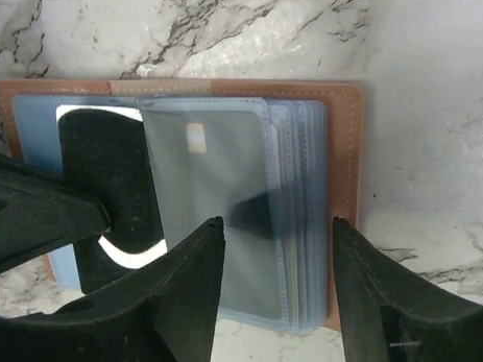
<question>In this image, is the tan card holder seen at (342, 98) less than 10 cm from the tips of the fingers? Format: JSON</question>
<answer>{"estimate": true}</answer>
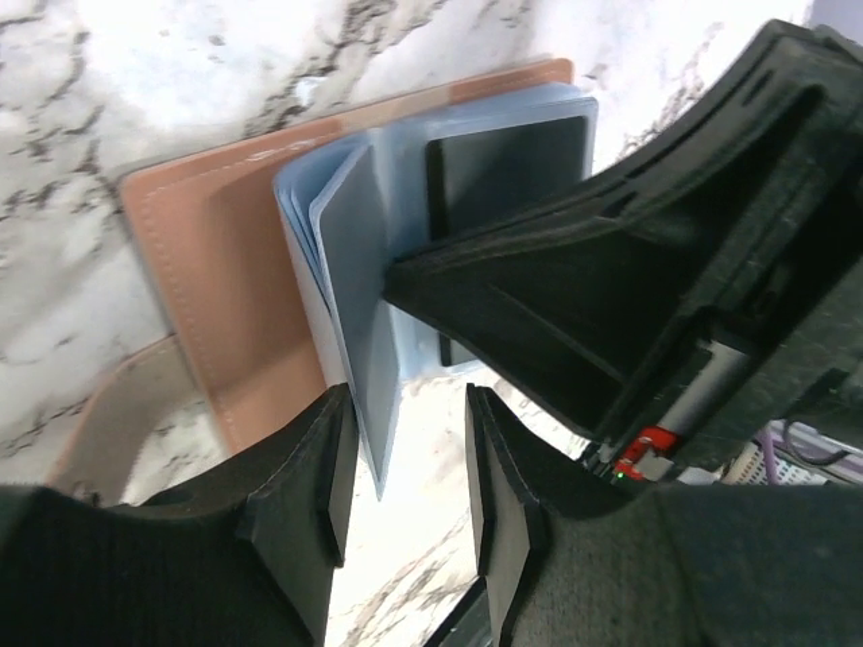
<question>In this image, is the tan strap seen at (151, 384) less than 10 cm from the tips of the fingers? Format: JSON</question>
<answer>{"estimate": true}</answer>
